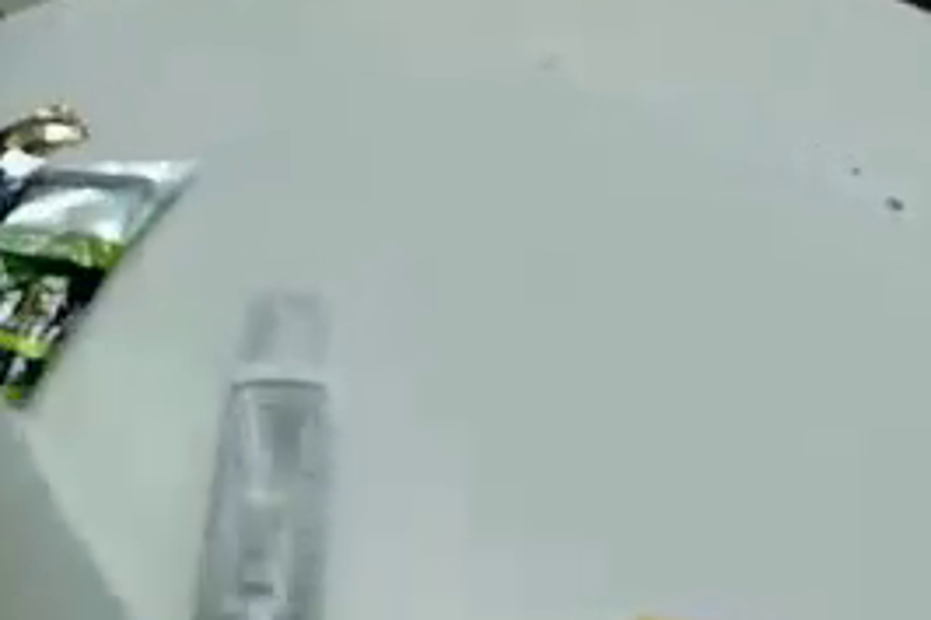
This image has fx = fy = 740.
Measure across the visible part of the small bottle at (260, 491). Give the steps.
True size ~ 2.8 cm
Edge pixels: (214, 488), (326, 496)
Size in the image = sqrt((326 - 214)**2 + (496 - 488)**2) = 112 px
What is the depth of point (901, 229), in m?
0.309
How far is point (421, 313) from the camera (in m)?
0.266
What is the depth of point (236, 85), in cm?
42.4
